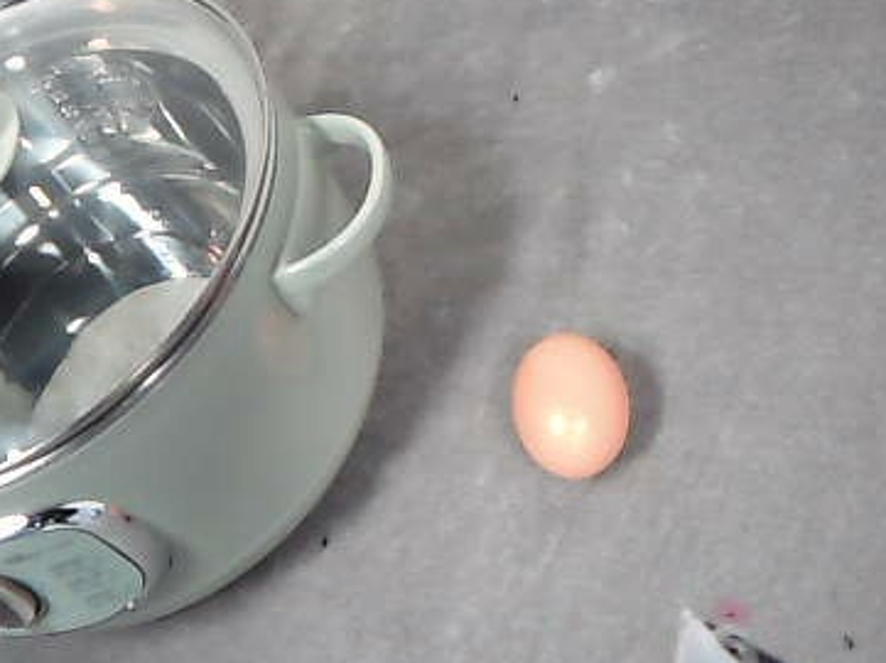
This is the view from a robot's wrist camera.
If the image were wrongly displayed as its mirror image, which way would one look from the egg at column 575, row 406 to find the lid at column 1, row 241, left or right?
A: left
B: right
B
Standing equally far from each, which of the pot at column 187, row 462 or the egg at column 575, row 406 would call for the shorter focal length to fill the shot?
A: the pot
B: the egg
A
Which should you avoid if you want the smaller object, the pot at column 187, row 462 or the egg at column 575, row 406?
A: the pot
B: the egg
A
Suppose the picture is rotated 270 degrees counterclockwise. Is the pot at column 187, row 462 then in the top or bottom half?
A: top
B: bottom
A
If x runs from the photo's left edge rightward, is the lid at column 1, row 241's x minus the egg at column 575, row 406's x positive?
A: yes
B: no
B
